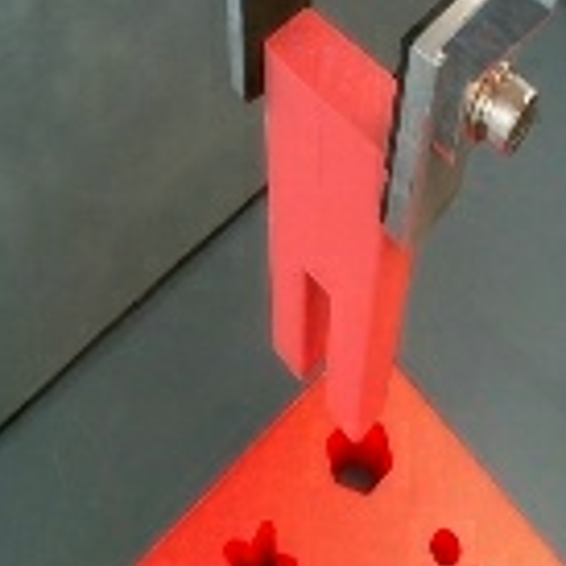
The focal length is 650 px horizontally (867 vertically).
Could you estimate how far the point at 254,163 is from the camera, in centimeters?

approximately 48.7 cm

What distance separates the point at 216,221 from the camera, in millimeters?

approximately 477 mm

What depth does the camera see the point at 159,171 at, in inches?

approximately 17.8 in

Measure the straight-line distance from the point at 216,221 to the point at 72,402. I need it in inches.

approximately 5.4 in

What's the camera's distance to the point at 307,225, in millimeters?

approximately 177 mm

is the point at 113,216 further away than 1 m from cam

no

